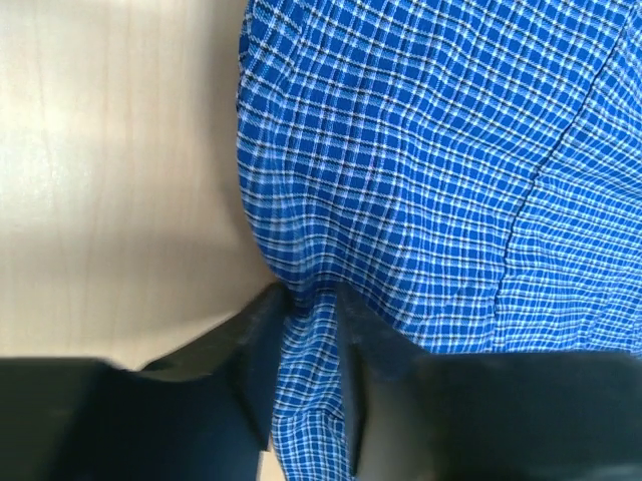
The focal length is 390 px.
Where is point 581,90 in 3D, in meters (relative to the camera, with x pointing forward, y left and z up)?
(0.150, -0.100, 0.060)

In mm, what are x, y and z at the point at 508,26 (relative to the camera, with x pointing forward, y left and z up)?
(132, -63, 75)

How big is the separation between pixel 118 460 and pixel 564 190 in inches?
7.55

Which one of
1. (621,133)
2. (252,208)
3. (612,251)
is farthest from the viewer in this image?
(612,251)

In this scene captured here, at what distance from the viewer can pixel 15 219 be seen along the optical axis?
0.106m

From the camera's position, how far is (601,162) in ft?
0.563

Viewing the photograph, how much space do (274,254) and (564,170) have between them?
13.0 centimetres

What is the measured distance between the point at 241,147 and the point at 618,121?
156 mm

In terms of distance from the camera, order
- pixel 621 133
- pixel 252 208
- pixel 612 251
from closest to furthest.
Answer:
pixel 252 208 → pixel 621 133 → pixel 612 251

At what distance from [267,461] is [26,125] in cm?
17.7

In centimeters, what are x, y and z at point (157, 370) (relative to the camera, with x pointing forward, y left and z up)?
(6.8, 2.9, -2.2)

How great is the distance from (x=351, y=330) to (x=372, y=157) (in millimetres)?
62

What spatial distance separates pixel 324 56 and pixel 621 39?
0.117 meters

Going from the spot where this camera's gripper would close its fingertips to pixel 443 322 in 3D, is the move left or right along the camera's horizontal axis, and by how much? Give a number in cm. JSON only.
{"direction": "right", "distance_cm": 5.5}

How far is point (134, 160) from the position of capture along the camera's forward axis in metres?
0.110

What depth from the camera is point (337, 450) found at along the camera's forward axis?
0.204 metres

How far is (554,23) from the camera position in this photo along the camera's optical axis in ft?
0.451

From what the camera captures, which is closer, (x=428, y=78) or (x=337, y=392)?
(x=428, y=78)

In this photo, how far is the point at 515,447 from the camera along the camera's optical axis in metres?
0.029

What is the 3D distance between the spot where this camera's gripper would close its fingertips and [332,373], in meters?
0.049

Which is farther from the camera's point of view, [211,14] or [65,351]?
[65,351]

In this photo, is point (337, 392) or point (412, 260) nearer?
point (412, 260)

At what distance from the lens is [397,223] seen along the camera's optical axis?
14.0 centimetres

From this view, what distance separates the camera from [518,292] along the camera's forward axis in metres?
0.182

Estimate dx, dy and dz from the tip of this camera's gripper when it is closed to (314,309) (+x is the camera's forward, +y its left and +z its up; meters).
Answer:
(0.005, -0.002, -0.009)

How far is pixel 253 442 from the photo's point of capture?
9.2 centimetres

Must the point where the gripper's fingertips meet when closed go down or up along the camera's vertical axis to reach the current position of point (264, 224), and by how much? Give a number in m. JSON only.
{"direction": "up", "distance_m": 0.023}
